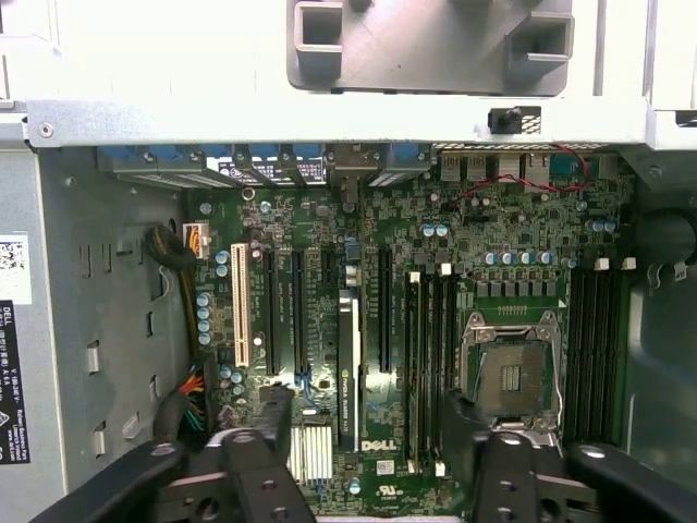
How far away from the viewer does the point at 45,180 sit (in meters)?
0.157

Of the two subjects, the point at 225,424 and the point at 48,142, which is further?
the point at 225,424

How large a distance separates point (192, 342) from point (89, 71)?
0.687ft

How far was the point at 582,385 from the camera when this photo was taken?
32.3 cm

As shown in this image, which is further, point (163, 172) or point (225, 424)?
point (225, 424)

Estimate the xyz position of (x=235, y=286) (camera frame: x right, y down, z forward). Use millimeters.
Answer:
(-77, 13, 294)

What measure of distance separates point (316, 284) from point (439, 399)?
0.126 m

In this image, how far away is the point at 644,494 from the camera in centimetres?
8.0

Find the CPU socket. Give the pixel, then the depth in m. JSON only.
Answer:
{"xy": [512, 369], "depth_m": 0.321}

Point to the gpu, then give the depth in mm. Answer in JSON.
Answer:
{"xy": [350, 369], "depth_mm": 247}

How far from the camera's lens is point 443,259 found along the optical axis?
307 millimetres

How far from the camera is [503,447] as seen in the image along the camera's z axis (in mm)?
98

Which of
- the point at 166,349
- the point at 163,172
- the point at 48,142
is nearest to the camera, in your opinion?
the point at 48,142

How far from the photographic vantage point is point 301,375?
1.025 ft

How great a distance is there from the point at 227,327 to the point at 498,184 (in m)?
0.220

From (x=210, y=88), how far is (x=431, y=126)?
0.716 ft

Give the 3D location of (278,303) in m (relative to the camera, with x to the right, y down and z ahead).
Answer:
(-0.050, 0.026, 0.308)

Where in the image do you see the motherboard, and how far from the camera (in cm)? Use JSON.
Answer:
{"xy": [501, 251], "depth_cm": 31.3}

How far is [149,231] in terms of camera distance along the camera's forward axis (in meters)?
0.243

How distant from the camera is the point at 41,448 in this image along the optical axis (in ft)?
0.540
